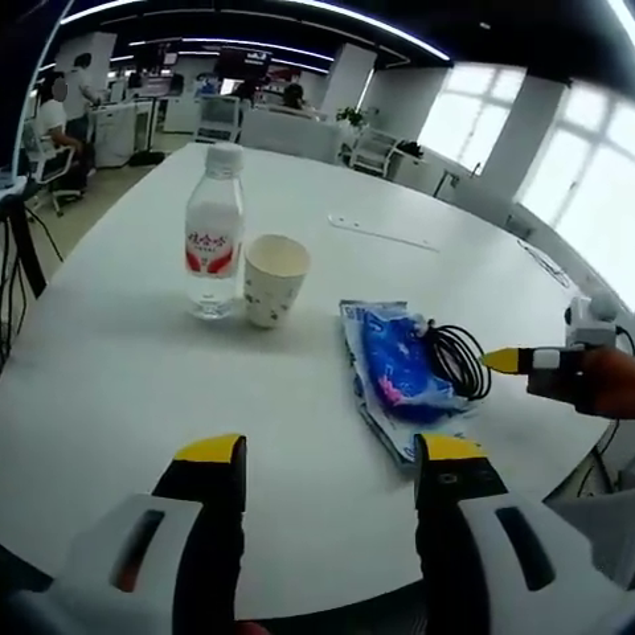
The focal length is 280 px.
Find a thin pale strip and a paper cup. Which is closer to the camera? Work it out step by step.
Thin pale strip: pixel (382, 232), depth ≈ 60.5 cm
Paper cup: pixel (274, 279), depth ≈ 24.3 cm
Comparison: 24.3 < 60.5
Closer to the camera: paper cup
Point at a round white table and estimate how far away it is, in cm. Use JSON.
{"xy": [98, 384], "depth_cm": 18.1}
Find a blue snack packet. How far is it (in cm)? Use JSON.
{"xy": [393, 373], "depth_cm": 27.5}
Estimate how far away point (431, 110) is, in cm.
349.6
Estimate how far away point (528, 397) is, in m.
0.352
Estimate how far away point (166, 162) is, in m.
0.596
